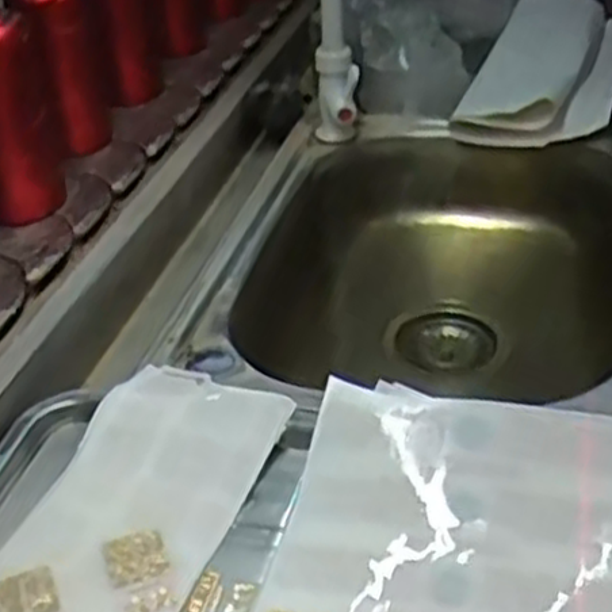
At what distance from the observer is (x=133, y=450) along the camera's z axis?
57.5cm

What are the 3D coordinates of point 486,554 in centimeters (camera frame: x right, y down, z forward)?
(9.3, 12.8, 49.6)

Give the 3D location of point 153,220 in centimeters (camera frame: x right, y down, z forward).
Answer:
(-12.4, -7.0, 76.0)

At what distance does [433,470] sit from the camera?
542 mm

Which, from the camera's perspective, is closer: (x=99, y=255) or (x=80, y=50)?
(x=99, y=255)

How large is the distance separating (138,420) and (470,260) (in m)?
0.419

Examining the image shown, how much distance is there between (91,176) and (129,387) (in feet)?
0.965

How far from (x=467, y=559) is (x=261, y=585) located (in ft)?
0.351

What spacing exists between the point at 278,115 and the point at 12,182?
1.075 feet

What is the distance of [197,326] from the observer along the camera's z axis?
0.698m

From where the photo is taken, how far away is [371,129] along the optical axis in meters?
0.967

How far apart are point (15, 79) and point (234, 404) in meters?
0.336

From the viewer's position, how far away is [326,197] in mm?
975

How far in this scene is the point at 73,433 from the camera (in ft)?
1.954

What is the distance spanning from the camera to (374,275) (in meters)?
0.946

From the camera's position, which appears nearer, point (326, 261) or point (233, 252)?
point (233, 252)

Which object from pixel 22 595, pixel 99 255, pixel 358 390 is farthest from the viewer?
pixel 99 255

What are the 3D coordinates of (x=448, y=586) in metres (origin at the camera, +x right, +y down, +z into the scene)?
(0.072, 0.142, 0.483)

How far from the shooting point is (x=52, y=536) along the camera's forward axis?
523mm

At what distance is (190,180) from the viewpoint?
30.43 inches

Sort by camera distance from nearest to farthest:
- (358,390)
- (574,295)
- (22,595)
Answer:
(22,595) < (358,390) < (574,295)

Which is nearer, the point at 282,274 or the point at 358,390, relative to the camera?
the point at 358,390

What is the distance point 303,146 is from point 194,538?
1.698ft
